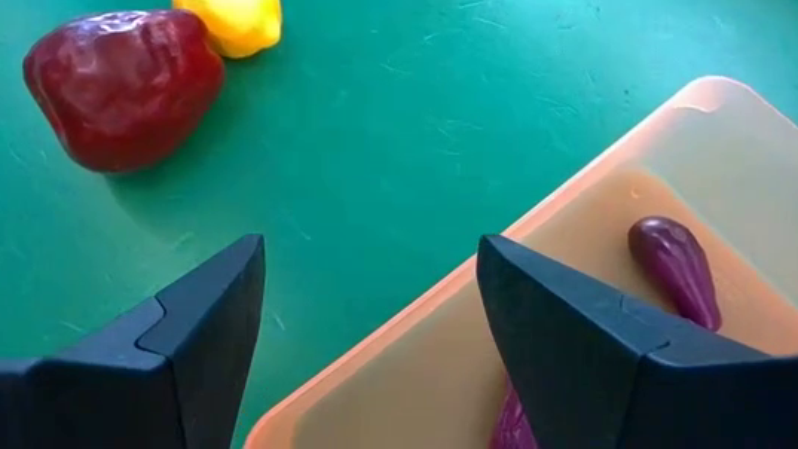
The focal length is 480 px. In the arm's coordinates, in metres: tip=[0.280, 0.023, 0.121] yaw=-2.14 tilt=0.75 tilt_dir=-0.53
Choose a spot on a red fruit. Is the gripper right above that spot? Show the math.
Red fruit: pixel (124, 69)
Where the gripper would land: (374, 327)
Gap right in the picture ≈ -0.112 m
Gap up in the picture ≈ 0.106 m
Picture right, in the arm's axes = (cos(yaw), sin(yaw)) = (cos(-2.14), sin(-2.14)) = (-0.539, -0.842)
Picture up, in the arm's axes = (-sin(yaw), cos(yaw)) = (0.842, -0.539)
Move = gap right × picture right + gap up × picture up = -0.112 × (-0.539, -0.842) + 0.106 × (0.842, -0.539) = (0.150, 0.037) m
Goal = tip + move = (0.280, 0.023) + (0.150, 0.037) = (0.430, 0.060) m
Distance to move = √(0.150² + 0.037²) = 0.154 m
Lined up (within 0.02 m)? 0.154 ≥ 0.02, so no
